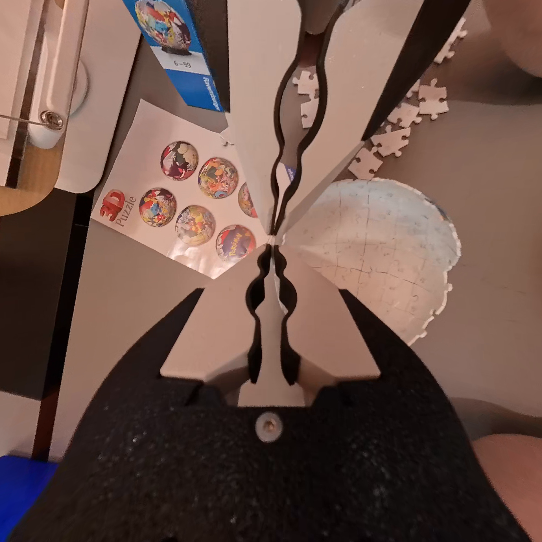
**Question:** Say which is nearer to the lens: the spot at (437, 361) or the spot at (411, 247).
**Answer:** The spot at (411, 247)

**Question:** I need to know if the spot at (324, 1) is closer than 20 cm to the camera. (Y/N)
**Answer:** Y

**Question:** The spot at (293, 446) or the spot at (50, 34): which one is farther away from the camera?
**Answer:** The spot at (50, 34)

**Question:** Report the depth value at the spot at (434, 243).
**Answer:** Around 16.0 cm

**Question:** how far away is the spot at (54, 6) from the camera in this shot
**Answer:** Around 15.7 cm

